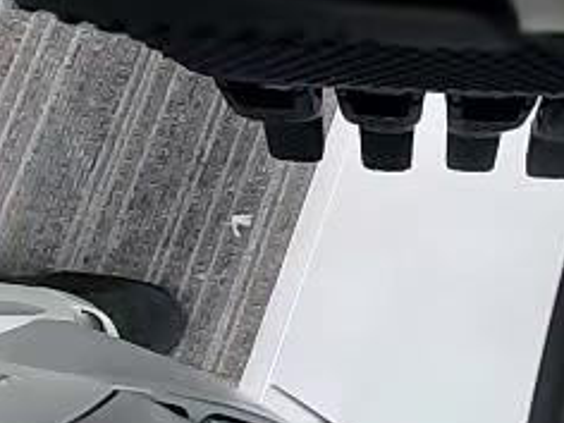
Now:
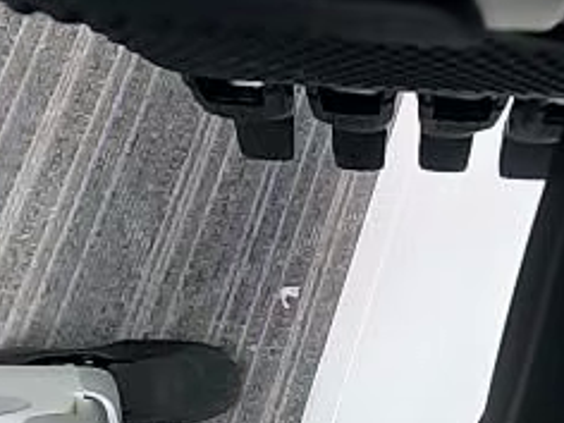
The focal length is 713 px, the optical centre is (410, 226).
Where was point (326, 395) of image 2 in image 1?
[274, 325]
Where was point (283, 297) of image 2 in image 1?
[234, 225]
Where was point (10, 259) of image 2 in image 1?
out of view
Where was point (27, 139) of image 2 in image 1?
out of view
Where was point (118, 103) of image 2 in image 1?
hidden
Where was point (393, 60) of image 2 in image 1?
on the gripper
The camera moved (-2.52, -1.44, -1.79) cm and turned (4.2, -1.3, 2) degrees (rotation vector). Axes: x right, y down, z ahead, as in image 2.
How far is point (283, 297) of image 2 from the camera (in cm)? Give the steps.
In image 1: (234, 225)
Lens distortion: small
Corrected for the turn = (234, 225) rotated by (-4.2, 1.3, -2) degrees = (252, 283)
Disparity in x = 252 − 283 = -31 px
Pixels from centre = 252 − 410 = -158 px
Depth = (focal length × move right − pixels from centre × move ahead) ÷ disparity = (713 × (-2.52) − (-158) × (-1.79)) ÷ (-31) = (-1796.76 − 282.82) ÷ (-31) = -2079.58 ÷ (-31) = 67.1 cm
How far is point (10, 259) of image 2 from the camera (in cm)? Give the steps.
In image 1: out of view, so can't triangulate
Estimated depth ≈ 57.1 cm
